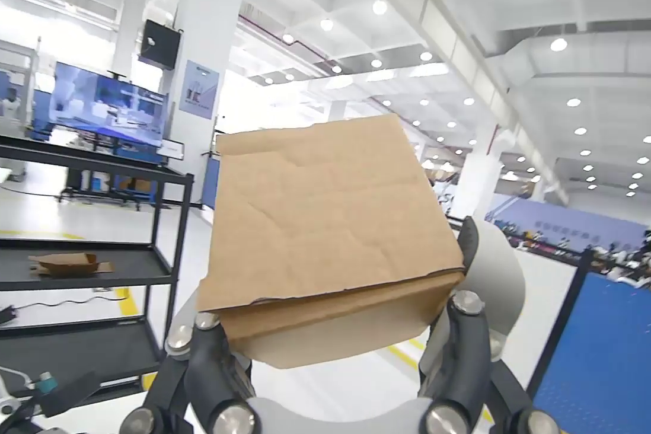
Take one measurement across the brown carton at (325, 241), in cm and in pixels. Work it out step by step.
Actual size ≈ 8.0 cm
Edge pixels: (210, 256), (449, 227)
Apparent size = √((449 − 210)² + (256 − 227)²) = 241 px
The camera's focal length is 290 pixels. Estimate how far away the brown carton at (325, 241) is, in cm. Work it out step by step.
Depth = focal length × actual size / apparent size = 290 × 8.0 / 241 = 9.6 cm
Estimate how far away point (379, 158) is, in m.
0.118
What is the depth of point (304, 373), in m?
1.769
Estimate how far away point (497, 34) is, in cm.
349.7
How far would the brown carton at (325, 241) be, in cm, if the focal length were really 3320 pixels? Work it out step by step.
Depth = focal length × actual size / apparent size = 3320 × 8.0 / 241 = 110.2 cm
